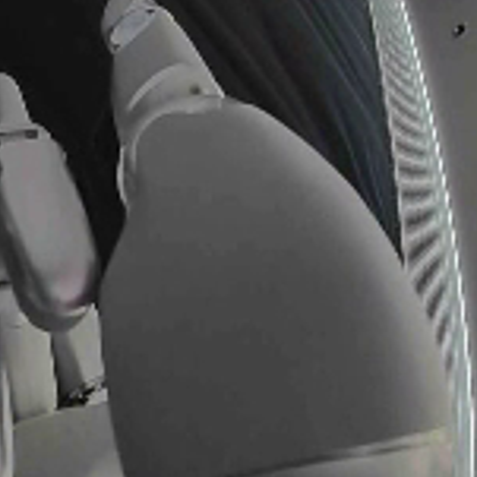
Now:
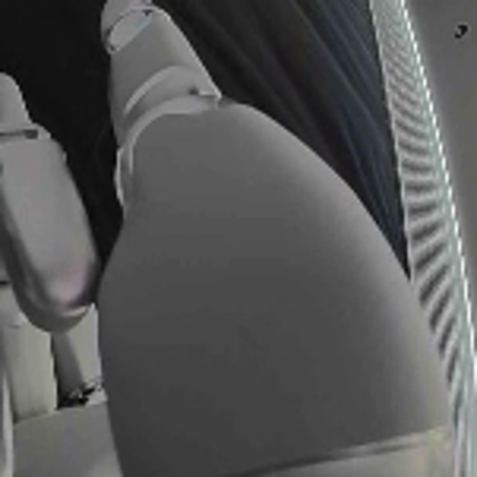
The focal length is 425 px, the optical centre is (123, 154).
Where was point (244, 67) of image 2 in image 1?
[243, 60]
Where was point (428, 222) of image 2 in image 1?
[422, 219]
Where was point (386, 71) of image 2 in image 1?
[384, 68]
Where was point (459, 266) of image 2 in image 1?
[453, 262]
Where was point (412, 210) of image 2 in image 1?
[407, 207]
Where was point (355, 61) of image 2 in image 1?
[353, 57]
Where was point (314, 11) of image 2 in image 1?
[313, 5]
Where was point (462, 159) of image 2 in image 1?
[459, 159]
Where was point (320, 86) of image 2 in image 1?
[317, 81]
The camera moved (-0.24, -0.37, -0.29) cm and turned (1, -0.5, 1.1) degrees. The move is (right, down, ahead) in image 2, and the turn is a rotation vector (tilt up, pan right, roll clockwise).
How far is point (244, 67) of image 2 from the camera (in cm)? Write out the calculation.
Same point in image 1: (243, 60)
Lens distortion: too large to triangulate
Depth ≈ 127.6 cm
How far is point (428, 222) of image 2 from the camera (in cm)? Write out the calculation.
Same point in image 1: (422, 219)
Lens distortion: too large to triangulate
Depth ≈ 149.1 cm
